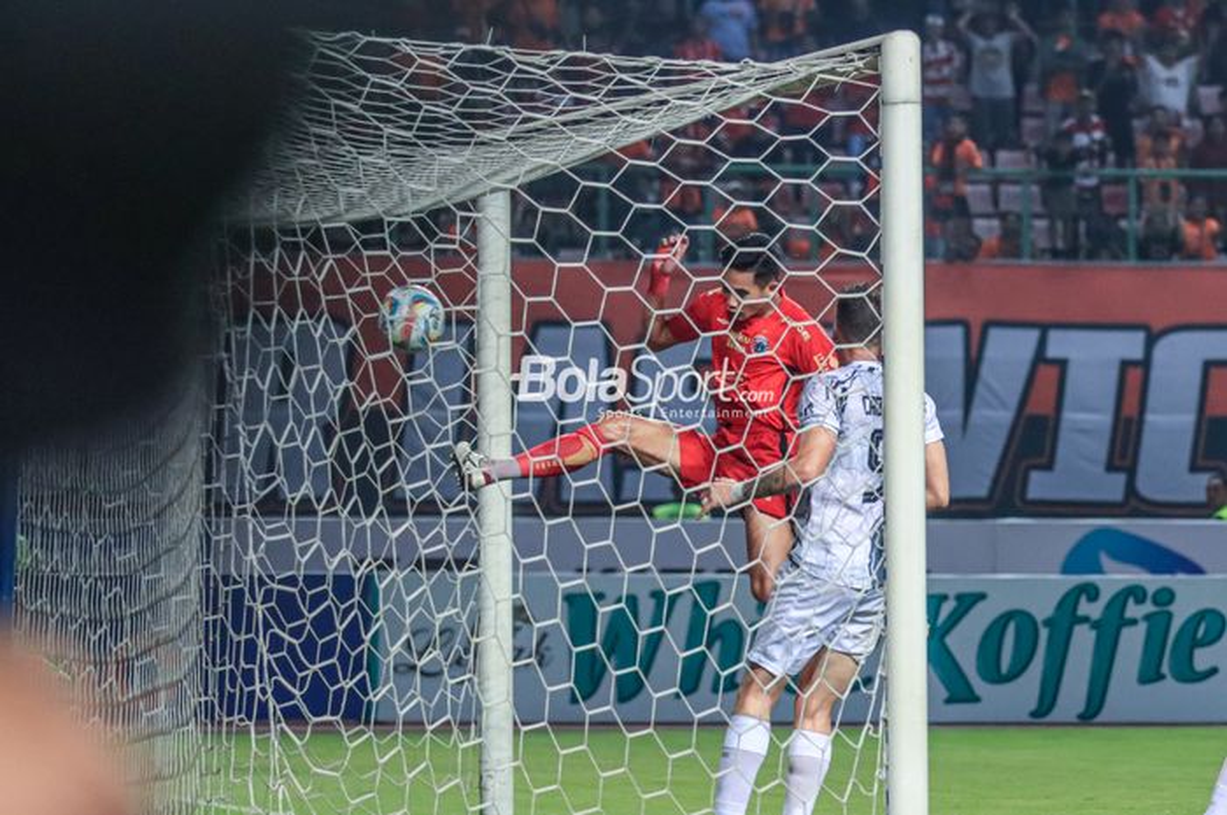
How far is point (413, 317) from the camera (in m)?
12.383
